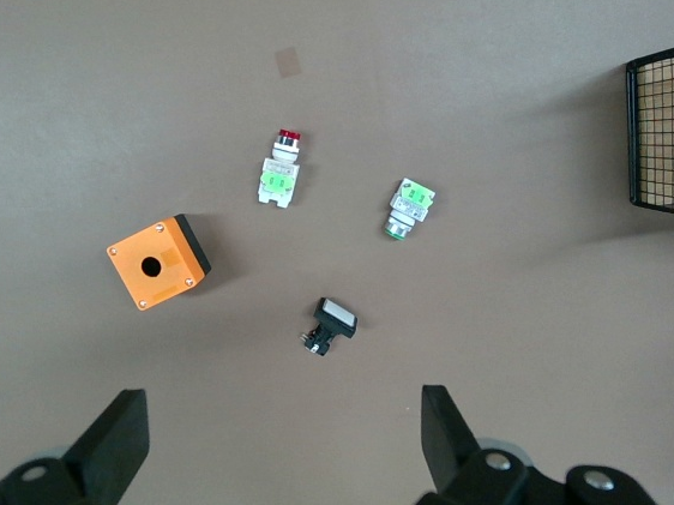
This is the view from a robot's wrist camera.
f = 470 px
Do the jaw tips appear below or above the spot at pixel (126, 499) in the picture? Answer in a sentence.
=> In the picture, the jaw tips are above the spot at pixel (126, 499).
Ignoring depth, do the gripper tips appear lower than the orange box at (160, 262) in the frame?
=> Yes.
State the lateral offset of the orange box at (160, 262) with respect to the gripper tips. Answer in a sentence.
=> With respect to the gripper tips, the lateral displacement of the orange box is 0.155 m to the left.
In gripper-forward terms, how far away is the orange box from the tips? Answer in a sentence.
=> To be level with the orange box, the gripper must still advance 0.324 m.
